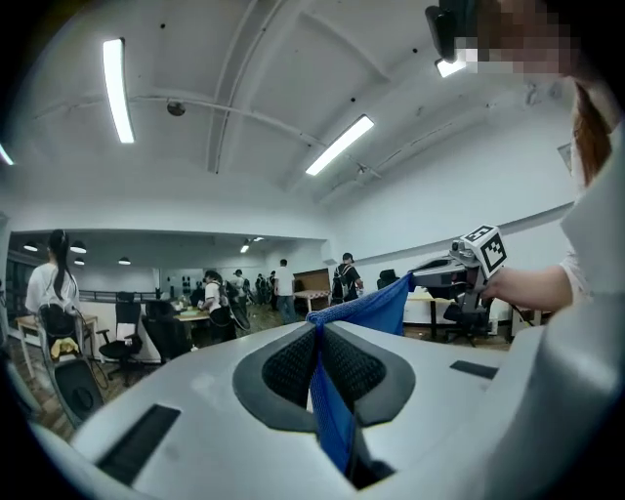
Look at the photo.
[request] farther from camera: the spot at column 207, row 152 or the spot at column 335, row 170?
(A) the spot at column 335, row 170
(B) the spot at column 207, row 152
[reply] A
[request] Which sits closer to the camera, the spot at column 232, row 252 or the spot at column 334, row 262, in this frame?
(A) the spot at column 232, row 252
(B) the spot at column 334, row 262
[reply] B
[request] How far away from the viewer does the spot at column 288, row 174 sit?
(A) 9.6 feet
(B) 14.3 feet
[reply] A
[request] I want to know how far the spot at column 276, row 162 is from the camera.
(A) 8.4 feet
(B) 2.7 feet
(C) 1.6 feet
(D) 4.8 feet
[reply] A
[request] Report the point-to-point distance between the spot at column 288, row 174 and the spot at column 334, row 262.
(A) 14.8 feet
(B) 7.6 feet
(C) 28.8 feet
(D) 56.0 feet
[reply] B
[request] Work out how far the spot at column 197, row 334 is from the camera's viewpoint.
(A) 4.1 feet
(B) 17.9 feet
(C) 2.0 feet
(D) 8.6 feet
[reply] D
